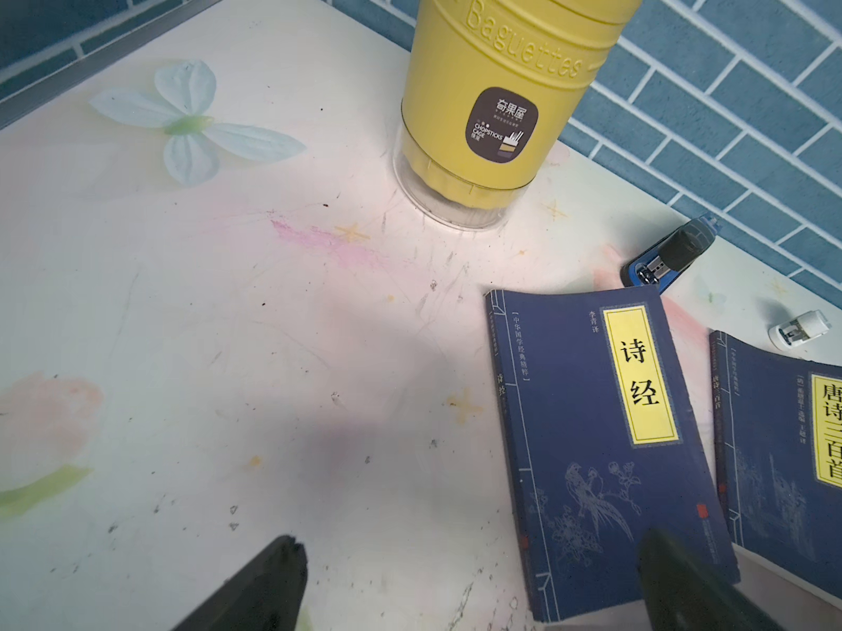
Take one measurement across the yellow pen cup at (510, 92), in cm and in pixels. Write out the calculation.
Physical size: about 10.0 cm
Edges: (415, 35), (564, 125)
Apparent size = sqrt((564 - 415)^2 + (125 - 35)^2) = 174 px
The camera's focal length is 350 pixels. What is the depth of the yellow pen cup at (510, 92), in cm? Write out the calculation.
Depth = focal length * physical size / apparent size = 350 * 10.0 / 174 = 20.1 cm
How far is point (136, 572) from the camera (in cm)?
13.9
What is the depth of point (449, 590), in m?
0.174
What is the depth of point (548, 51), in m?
0.176
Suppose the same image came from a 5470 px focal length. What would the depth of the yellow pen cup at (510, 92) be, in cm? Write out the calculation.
Depth = focal length * physical size / apparent size = 5470 * 10.0 / 174 = 314.4 cm
